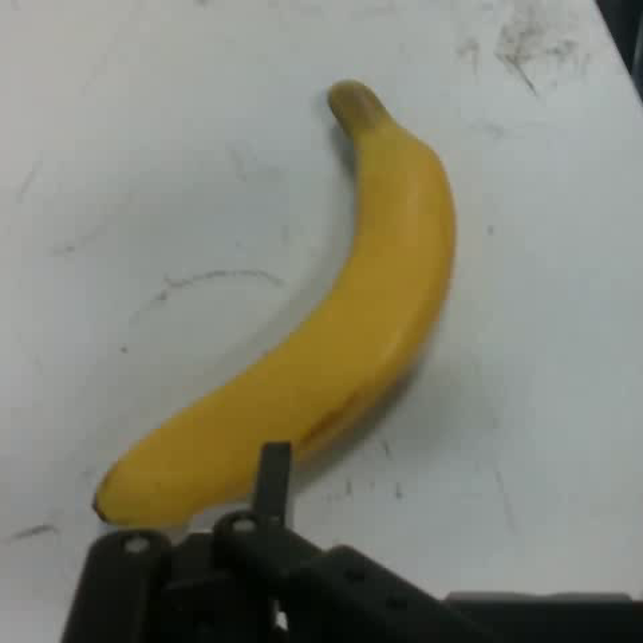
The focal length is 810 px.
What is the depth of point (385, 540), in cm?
30.8
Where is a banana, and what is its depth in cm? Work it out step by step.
Location: (300, 395)
Edges: (208, 506), (420, 142)
Apparent size = √((420 - 208)² + (506 - 142)²) = 421 px
True size ≈ 15.2 cm
Distance = focal length · true size / apparent size = 810 · 15.2 / 421 = 29.2 cm
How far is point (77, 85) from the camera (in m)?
0.360
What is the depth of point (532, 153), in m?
0.326
